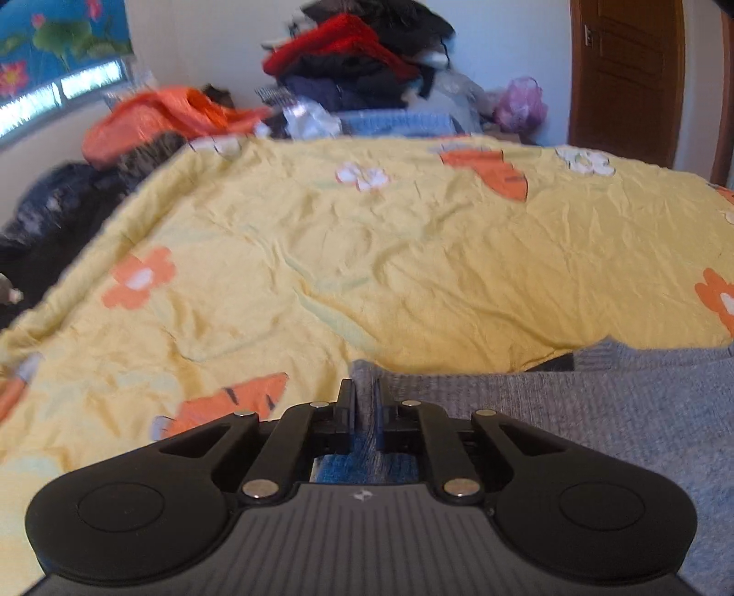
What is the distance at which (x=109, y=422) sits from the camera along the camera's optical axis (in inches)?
6.68

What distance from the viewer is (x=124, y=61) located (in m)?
1.384

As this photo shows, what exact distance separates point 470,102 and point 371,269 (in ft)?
5.279

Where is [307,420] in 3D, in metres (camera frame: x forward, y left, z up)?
(0.091, 0.015, -0.032)

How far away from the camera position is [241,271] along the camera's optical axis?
0.269 metres

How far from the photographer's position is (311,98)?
1.214m

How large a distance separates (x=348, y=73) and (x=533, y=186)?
118.9 centimetres

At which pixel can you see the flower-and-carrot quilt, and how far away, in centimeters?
(413, 257), 25.9 centimeters

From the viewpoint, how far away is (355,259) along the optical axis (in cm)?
26.3

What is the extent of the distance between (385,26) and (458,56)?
61.8 cm

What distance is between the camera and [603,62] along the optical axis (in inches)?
50.51

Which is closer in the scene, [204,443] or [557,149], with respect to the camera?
[204,443]

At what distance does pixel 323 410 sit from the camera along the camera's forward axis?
10.3cm

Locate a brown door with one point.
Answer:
(624, 78)

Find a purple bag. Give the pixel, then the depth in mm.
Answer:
(523,101), 1422 mm

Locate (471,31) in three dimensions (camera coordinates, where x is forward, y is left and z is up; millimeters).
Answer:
(1467, -651, 1609)

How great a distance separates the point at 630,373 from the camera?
142 millimetres

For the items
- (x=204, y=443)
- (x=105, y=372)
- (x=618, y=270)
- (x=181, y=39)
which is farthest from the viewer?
(x=181, y=39)

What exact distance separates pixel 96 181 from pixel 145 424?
0.532 m

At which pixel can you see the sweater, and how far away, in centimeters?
(574,413), 13.4 centimeters
